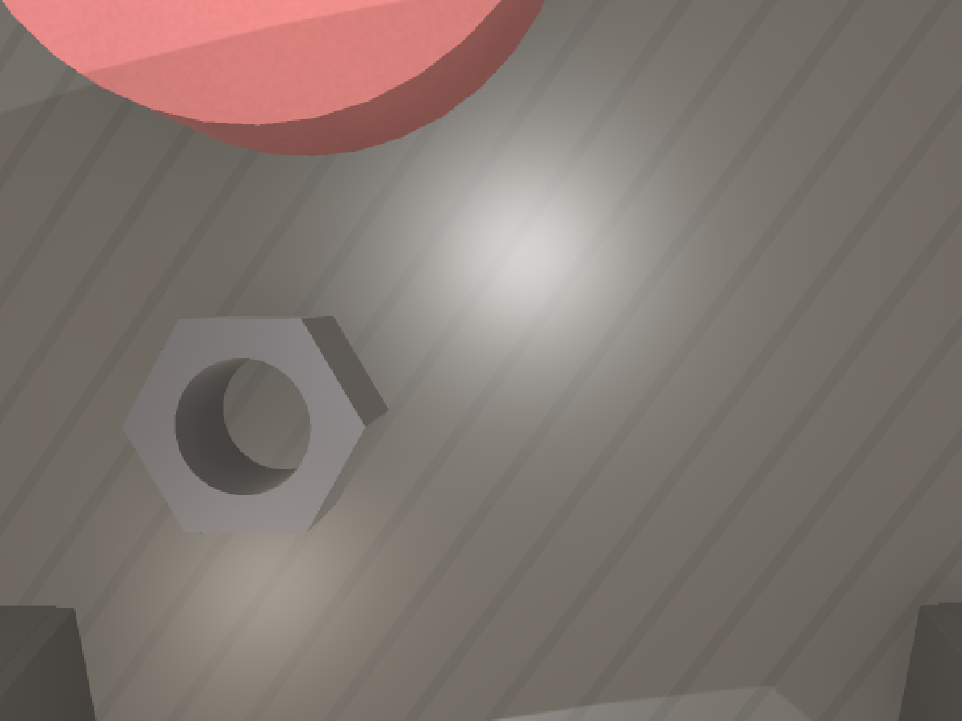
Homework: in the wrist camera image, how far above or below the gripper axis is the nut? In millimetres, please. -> 28 millimeters up.
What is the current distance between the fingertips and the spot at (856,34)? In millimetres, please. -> 94 millimeters.
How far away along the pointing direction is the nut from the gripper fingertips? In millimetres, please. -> 8 millimeters.
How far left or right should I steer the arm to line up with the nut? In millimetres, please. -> 37 millimeters to the left.
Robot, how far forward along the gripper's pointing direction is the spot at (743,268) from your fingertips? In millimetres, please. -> 17 millimeters.
